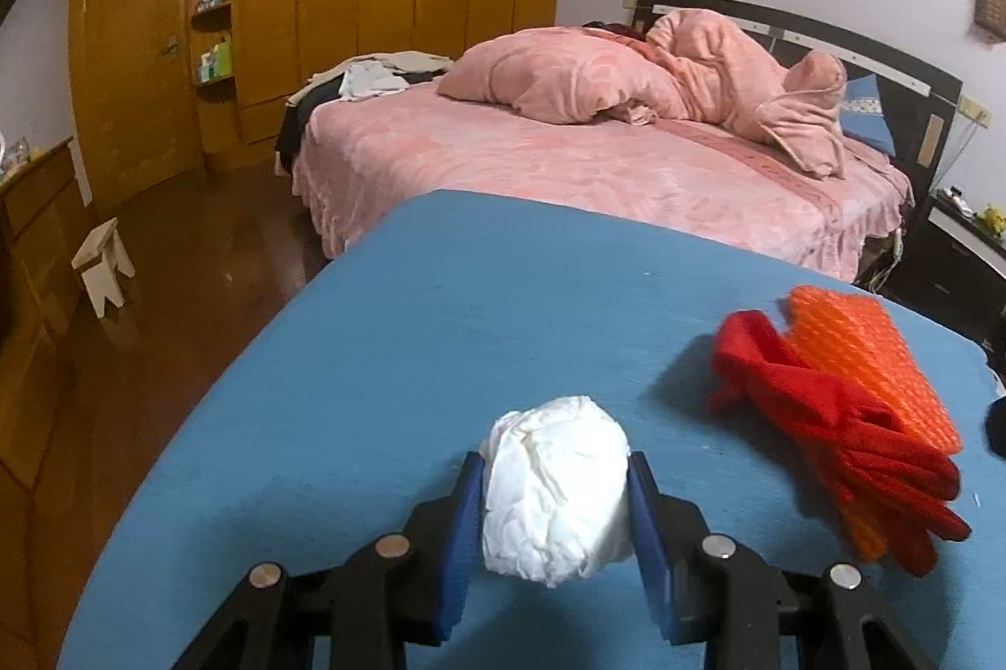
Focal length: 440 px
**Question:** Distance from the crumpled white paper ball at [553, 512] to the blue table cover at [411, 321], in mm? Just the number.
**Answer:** 176

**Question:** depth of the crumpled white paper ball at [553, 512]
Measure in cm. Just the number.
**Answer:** 9.9

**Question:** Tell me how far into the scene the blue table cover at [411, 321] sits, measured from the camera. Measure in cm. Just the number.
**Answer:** 24.2

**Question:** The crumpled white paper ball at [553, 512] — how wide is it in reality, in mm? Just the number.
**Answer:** 36

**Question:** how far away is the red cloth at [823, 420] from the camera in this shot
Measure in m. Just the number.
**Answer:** 0.156

